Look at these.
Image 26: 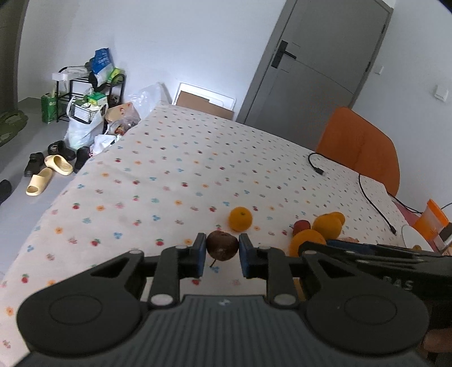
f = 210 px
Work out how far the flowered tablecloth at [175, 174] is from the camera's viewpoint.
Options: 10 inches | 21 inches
10 inches
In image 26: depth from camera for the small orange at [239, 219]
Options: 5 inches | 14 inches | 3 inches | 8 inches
8 inches
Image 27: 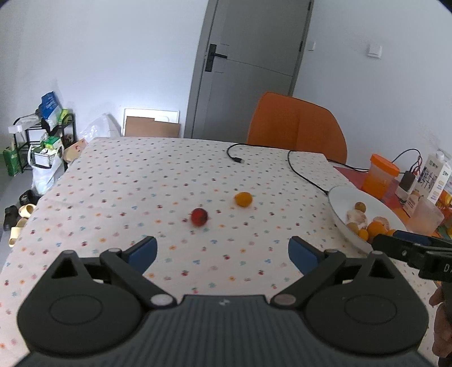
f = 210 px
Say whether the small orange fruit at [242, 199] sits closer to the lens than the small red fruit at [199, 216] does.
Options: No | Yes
No
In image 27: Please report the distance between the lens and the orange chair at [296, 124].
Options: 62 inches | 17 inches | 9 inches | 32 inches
32 inches
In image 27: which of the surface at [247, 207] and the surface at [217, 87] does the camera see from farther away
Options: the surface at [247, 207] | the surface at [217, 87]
the surface at [217, 87]
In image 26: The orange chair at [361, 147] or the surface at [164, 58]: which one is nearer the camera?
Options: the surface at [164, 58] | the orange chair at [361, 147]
the orange chair at [361, 147]
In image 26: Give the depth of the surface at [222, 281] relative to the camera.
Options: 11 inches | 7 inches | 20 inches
7 inches
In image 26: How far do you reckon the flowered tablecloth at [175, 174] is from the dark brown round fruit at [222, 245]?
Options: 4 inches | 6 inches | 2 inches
6 inches
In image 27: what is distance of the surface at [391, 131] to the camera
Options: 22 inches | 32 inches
32 inches
